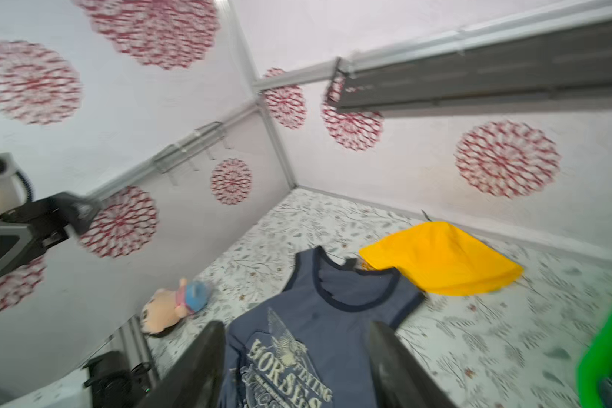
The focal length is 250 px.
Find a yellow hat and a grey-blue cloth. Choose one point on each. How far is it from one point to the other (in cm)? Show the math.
Yellow hat: at (448, 263), depth ≈ 54.6 cm
Grey-blue cloth: at (298, 370), depth ≈ 51.0 cm
Difference in the image plane ≈ 38.5 cm
Depth difference = 54.6 − 51.0 = 3.6 cm
Straight-line distance = √(difference in the image plane² + depth difference²) = √(38.5² + 3.6²) = 38.7 cm
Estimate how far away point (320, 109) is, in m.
0.803
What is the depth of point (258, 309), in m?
0.665
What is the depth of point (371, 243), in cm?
69.4
